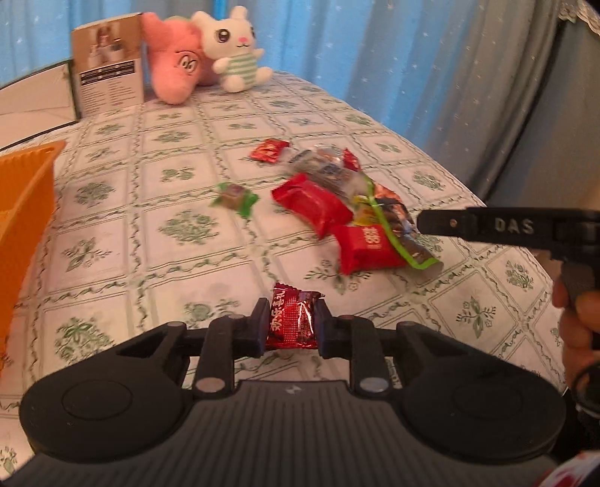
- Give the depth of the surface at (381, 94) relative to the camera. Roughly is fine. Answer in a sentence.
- Along the camera's viewing axis, the surface at (381, 94) is 78 cm out.
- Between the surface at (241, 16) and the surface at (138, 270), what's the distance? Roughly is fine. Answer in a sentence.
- The segment joining the surface at (241, 16) and the surface at (138, 270) has a length of 52 cm.
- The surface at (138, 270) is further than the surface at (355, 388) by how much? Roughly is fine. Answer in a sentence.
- The offset in depth of the surface at (138, 270) relative to the surface at (355, 388) is 13 cm.
